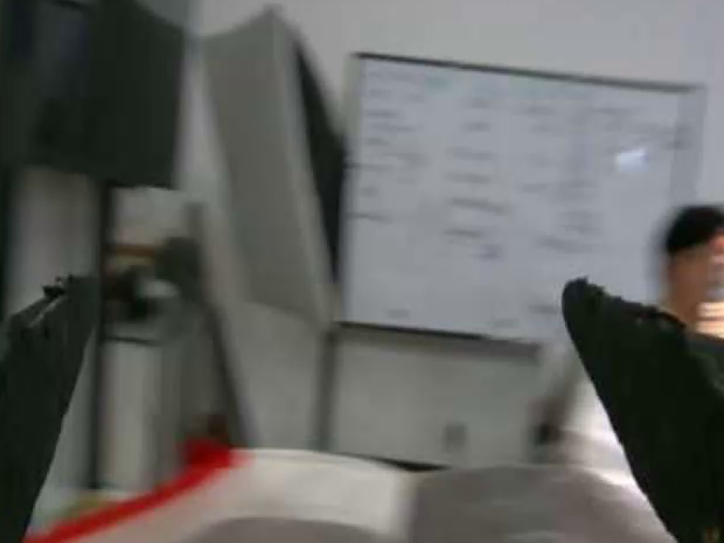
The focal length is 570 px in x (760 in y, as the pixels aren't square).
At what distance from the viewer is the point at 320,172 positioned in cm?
175.5

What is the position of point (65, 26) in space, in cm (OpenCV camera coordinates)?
(-46.6, -29.1, 84.8)

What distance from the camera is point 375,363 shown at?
3.219 meters

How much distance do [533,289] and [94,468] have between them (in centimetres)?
234.9

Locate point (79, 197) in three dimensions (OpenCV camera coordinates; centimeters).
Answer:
(-66.0, -13.1, 126.2)

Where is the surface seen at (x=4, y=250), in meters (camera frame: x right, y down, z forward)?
(-0.521, -0.024, 0.768)

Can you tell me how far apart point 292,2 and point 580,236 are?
5.633 feet

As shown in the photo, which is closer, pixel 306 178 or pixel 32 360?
pixel 32 360

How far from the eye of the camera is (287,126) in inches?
63.77

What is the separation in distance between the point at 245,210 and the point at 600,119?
193.1 cm

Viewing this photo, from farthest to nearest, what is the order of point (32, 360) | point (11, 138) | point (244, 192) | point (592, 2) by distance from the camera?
point (592, 2) → point (244, 192) → point (11, 138) → point (32, 360)

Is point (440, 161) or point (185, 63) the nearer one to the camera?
point (185, 63)

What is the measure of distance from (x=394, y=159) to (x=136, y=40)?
191.0 cm

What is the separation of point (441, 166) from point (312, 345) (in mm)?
957

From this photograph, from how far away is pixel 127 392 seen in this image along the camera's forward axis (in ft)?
5.910

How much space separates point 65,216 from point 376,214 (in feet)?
6.311

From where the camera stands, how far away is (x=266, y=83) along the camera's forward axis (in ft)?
5.349

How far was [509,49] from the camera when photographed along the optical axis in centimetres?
289.2

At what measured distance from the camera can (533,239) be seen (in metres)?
3.086

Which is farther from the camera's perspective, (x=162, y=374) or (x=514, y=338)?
(x=514, y=338)

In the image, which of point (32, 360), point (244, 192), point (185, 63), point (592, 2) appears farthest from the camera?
point (592, 2)

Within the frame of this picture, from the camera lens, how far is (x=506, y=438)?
10.989 ft

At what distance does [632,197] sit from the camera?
10.096 ft
